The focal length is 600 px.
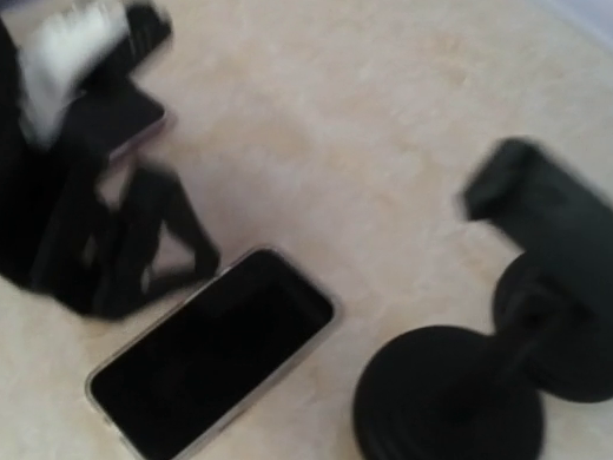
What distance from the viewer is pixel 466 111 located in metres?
0.499

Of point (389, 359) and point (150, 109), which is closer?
point (389, 359)

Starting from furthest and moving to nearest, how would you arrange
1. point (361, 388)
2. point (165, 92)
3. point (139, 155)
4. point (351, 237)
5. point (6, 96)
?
point (165, 92) → point (139, 155) → point (351, 237) → point (361, 388) → point (6, 96)

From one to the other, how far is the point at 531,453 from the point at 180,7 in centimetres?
49.4

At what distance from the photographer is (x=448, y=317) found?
1.245ft

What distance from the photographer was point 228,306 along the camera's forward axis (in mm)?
363

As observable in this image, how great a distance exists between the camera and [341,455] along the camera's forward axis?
1.057 feet

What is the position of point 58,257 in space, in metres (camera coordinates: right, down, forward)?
(-0.092, 0.010, 0.213)

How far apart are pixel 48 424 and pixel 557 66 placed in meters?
0.528

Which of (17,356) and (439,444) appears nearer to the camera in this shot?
(439,444)

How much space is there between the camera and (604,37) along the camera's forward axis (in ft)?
2.016

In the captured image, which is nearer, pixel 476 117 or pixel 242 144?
pixel 242 144

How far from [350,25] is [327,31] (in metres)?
0.026

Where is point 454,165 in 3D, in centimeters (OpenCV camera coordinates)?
(11.5, -5.0, 46.0)

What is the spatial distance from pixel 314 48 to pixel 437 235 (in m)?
0.223

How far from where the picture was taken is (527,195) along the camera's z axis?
158mm

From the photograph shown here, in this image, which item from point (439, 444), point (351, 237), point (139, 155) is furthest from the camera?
point (139, 155)

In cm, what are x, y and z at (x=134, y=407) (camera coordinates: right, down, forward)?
(-9.6, 10.0, 32.2)

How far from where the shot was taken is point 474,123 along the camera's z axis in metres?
0.491

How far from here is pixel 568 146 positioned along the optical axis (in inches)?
19.05

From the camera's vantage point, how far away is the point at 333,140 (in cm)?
46.7

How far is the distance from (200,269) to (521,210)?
167 millimetres

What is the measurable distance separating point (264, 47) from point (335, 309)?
278 millimetres
